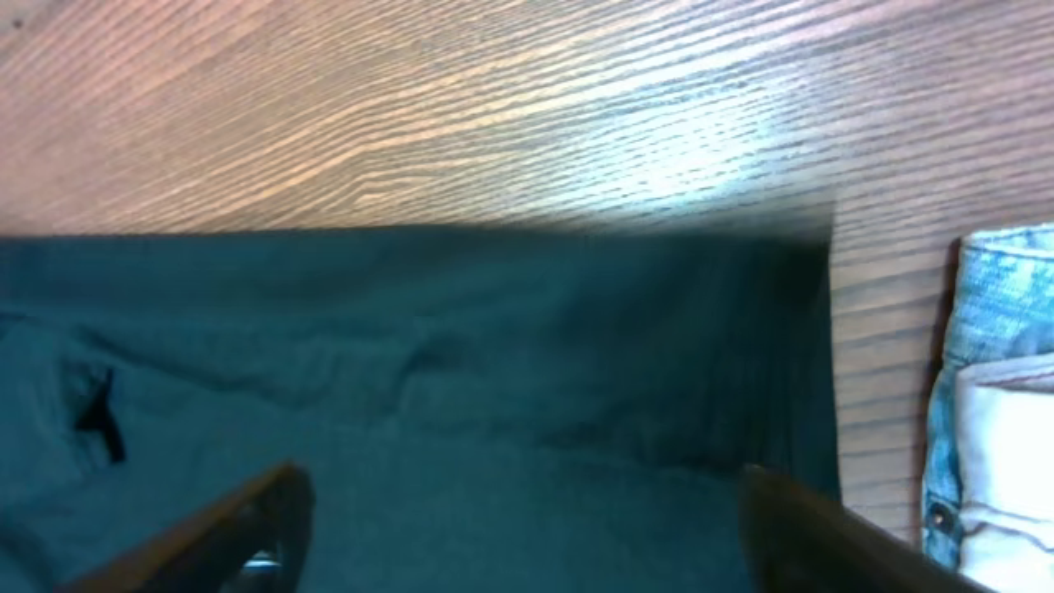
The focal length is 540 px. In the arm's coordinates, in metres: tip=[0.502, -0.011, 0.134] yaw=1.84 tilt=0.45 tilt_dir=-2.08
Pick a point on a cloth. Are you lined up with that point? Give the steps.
Cloth: at (521, 387)
Spot straight below the gripper: (631, 340)
Gap right in the image ≈ -0.050 m
Gap up in the image ≈ -0.027 m
Image right, in the arm's axes = (cos(yaw), sin(yaw)) = (cos(1.84), sin(1.84)) = (-0.266, 0.964)
Image up, in the arm's axes = (-sin(yaw), cos(yaw)) = (-0.964, -0.266)
Move = gap right × image right + gap up × image up = -0.050 × (-0.266, 0.964) + (-0.027) × (-0.964, -0.266) = (0.039, -0.041) m
Goal = tip + move = (0.502, -0.011) + (0.039, -0.041) = (0.541, -0.052) m
Length of the move = √(0.039² + (-0.041)²) = 0.057 m
Lined up (within 0.02 m)? 0.057 ≥ 0.02, so no
